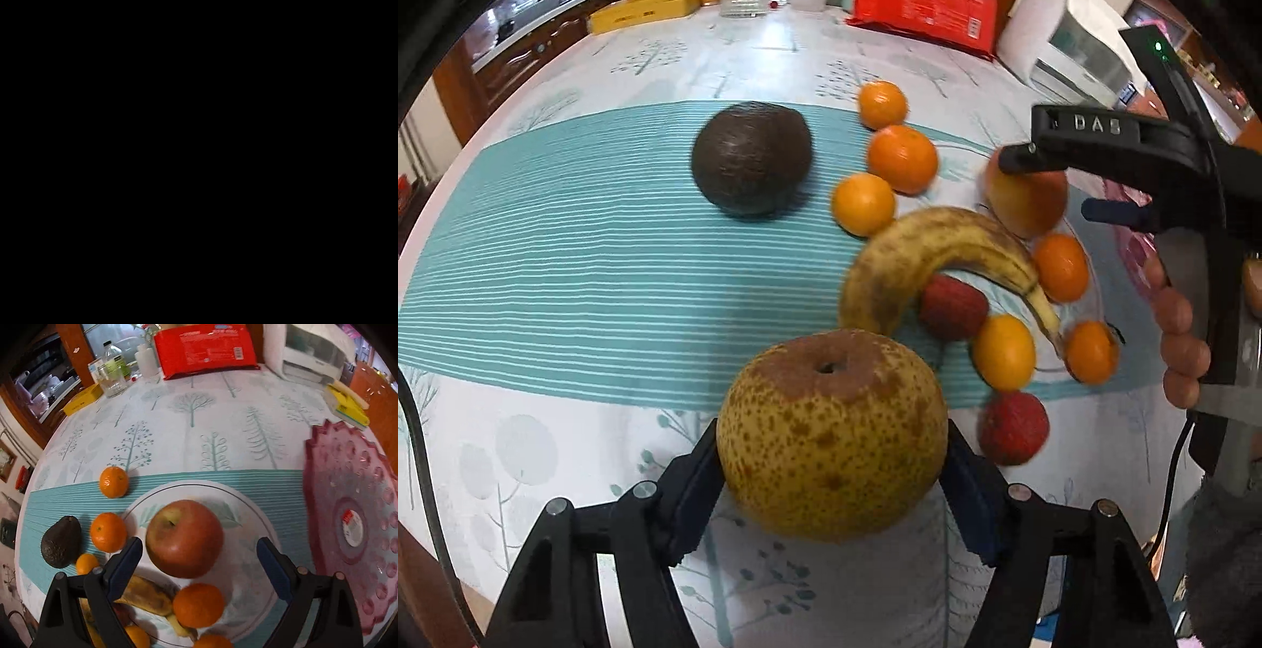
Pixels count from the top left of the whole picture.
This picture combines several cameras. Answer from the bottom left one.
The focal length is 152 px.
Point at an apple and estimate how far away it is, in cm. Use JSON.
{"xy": [184, 538], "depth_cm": 10.6}
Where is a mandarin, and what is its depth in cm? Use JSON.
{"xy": [198, 605], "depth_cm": 9.7}
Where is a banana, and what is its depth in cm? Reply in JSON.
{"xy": [146, 595], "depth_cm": 11.2}
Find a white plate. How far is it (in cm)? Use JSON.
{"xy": [258, 523], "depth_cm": 15.6}
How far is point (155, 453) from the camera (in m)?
0.213
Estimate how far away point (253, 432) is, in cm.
21.3
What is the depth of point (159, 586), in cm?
12.7
